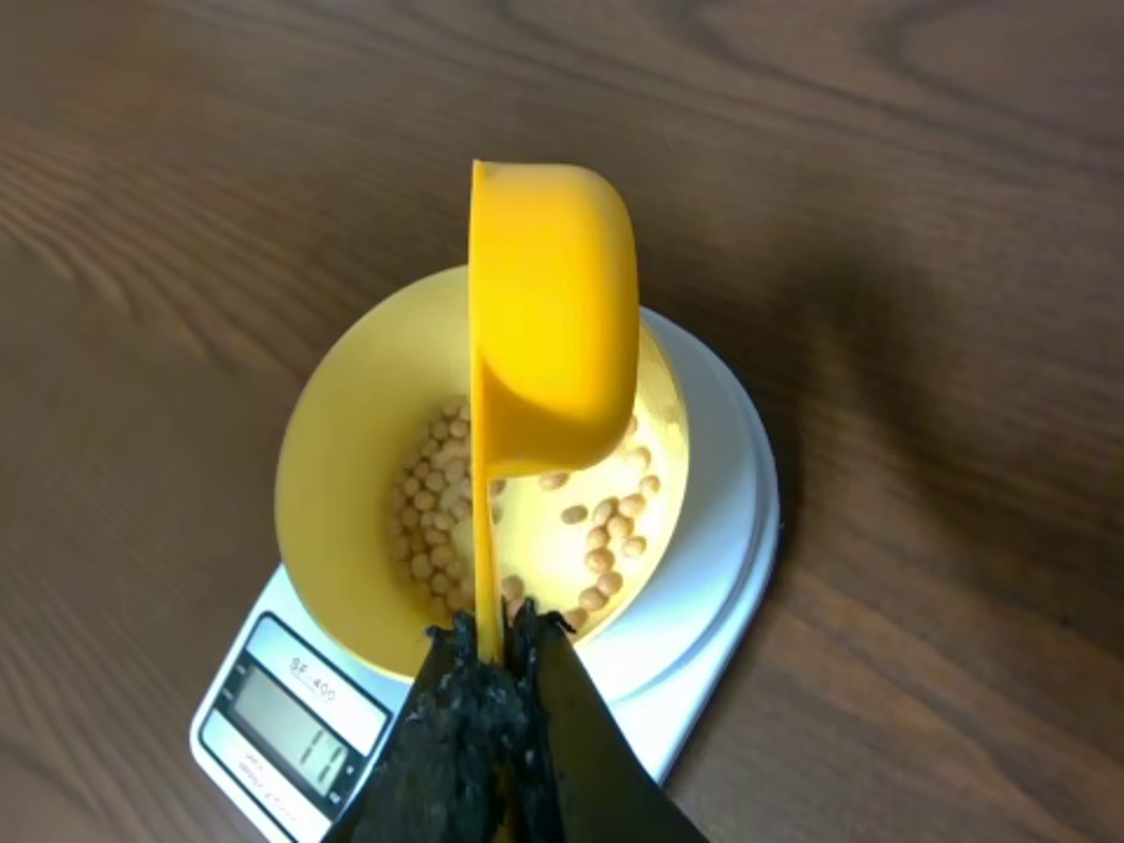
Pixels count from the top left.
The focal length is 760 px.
If you had to point to where the white scale at pixel (293,717) is, would you point right or left of centre? left
Should someone behind the camera, looking the same way, grab the white scale at pixel (293,717) with their right or left hand if they want to reach across their body? right
